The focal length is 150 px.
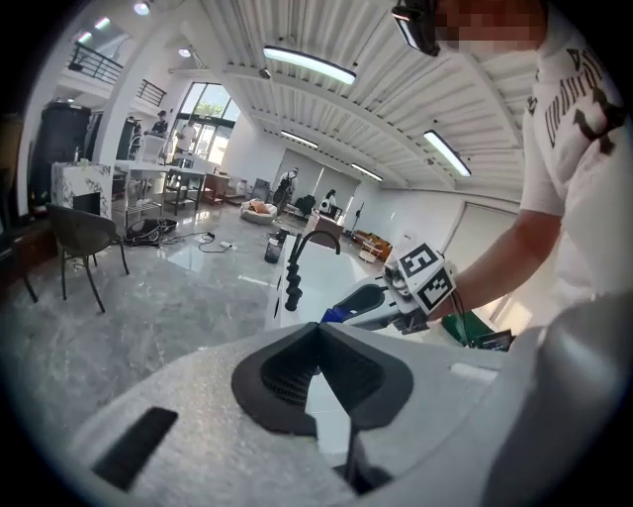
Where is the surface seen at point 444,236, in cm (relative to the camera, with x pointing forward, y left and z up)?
(321.2, -334.8, 37.4)

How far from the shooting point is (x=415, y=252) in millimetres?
217

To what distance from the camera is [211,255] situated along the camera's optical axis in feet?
5.12

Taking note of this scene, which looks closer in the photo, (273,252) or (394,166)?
(273,252)

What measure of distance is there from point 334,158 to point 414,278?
5343 millimetres

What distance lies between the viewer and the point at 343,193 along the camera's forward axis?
16.442 feet

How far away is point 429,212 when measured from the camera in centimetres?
377.4

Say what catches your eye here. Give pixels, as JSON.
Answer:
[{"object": "dark chair", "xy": [84, 239]}]

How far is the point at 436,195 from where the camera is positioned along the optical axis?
11.853 ft

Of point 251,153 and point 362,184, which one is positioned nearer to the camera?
point 251,153

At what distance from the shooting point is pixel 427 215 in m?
3.82

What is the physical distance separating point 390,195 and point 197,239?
6129 millimetres

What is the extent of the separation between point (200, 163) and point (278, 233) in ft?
8.10

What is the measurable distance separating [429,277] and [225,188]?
15.406 ft

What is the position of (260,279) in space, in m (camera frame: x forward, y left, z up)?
(1.582, 0.622, -0.325)

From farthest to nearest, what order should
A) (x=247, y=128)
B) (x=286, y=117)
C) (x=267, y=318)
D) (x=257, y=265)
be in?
(x=247, y=128) → (x=286, y=117) → (x=257, y=265) → (x=267, y=318)

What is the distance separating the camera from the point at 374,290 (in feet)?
0.87

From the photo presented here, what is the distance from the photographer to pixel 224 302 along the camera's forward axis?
1.09 meters
